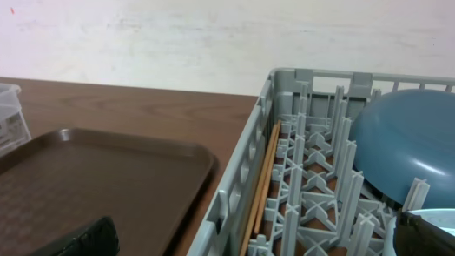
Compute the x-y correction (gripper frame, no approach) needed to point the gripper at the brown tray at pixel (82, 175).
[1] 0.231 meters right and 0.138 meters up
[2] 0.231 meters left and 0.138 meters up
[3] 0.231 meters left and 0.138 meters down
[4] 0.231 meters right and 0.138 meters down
3
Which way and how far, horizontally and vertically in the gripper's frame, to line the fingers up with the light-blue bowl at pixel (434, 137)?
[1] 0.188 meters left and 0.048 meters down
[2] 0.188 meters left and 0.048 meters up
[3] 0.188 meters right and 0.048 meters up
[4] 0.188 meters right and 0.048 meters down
4
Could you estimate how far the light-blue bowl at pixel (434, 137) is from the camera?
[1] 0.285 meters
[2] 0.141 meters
1
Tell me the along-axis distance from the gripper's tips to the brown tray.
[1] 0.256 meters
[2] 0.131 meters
1
